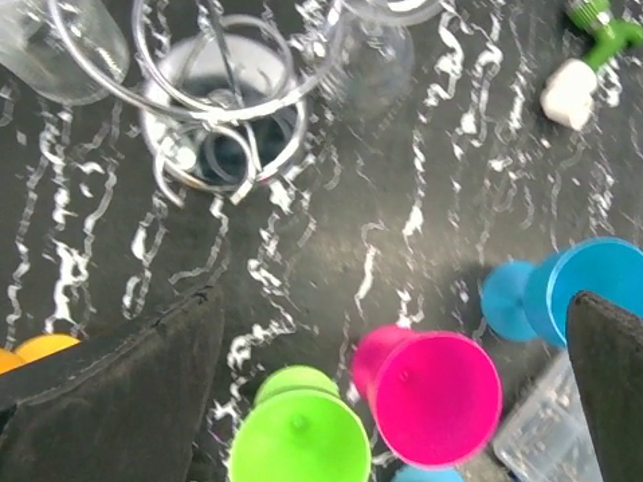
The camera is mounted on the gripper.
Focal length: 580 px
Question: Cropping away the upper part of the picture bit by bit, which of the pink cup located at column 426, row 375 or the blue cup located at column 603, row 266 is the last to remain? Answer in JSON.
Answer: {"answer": "the pink cup"}

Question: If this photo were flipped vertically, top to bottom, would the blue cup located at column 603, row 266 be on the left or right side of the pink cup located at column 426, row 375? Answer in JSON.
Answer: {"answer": "right"}

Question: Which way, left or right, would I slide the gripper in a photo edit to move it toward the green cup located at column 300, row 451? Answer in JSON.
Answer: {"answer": "left"}

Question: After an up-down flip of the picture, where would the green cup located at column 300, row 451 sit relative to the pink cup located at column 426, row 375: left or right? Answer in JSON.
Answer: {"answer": "left"}

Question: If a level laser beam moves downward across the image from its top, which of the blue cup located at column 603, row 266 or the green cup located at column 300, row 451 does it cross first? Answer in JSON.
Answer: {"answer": "the blue cup"}

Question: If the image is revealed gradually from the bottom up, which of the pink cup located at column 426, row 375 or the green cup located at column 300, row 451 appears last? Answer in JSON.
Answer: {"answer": "the pink cup"}

